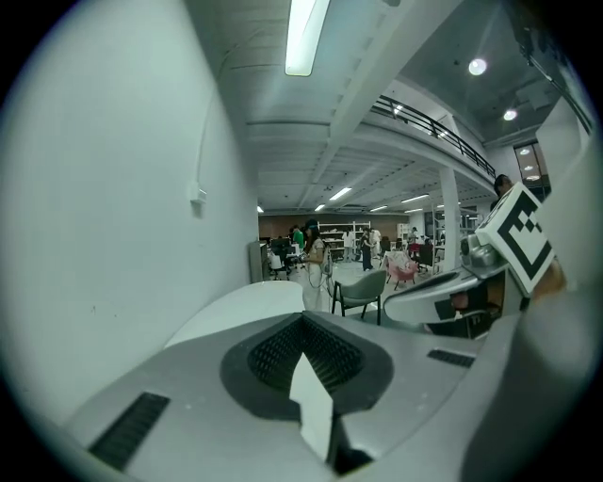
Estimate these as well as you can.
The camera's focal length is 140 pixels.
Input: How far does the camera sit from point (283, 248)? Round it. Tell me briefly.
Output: The depth is 4.1 metres.
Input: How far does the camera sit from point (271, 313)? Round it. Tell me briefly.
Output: The depth is 0.6 metres.
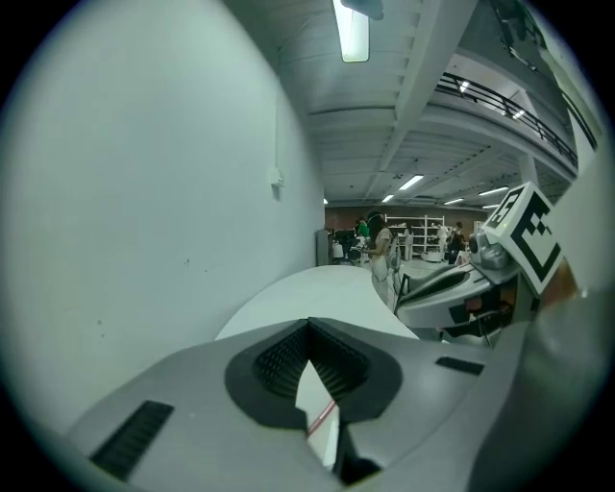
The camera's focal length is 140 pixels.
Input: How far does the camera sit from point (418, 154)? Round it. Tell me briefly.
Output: The depth is 2.2 metres.
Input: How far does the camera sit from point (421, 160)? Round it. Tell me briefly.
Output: The depth is 2.4 metres.
